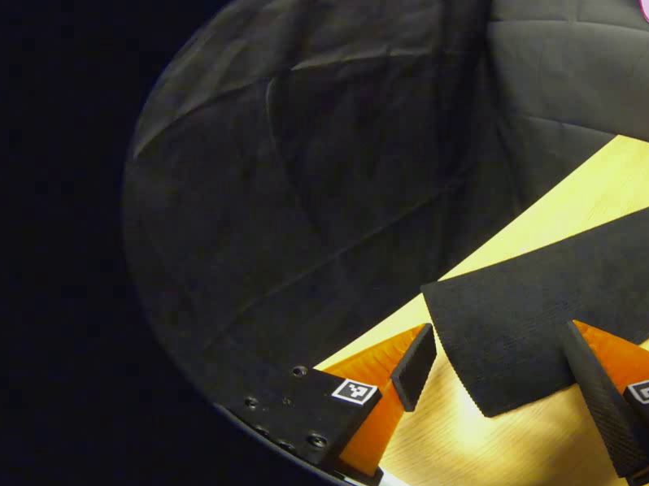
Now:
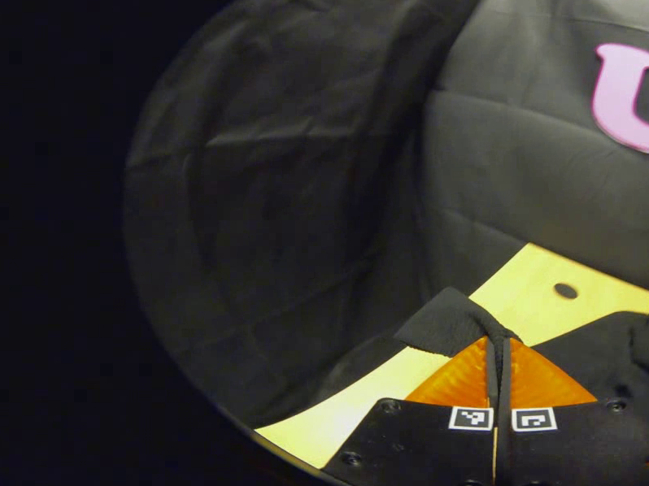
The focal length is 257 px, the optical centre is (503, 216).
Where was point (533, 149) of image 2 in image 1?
[602, 51]
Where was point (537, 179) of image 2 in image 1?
[613, 77]
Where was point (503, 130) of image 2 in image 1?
[569, 40]
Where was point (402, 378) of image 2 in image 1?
[534, 225]
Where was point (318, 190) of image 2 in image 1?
[407, 102]
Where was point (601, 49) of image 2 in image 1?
out of view
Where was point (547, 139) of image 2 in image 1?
[613, 41]
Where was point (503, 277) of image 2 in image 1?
[607, 154]
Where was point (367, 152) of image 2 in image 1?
[447, 69]
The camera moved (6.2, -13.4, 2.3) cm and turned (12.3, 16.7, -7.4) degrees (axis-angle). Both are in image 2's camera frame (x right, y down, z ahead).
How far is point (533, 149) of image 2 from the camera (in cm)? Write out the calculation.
In image 1: (602, 51)
Lens distortion: too large to triangulate
Depth by eye ≈ 59.4 cm
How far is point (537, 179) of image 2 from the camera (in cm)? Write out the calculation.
In image 1: (613, 77)
Lens distortion: too large to triangulate
Depth by eye ≈ 60.7 cm
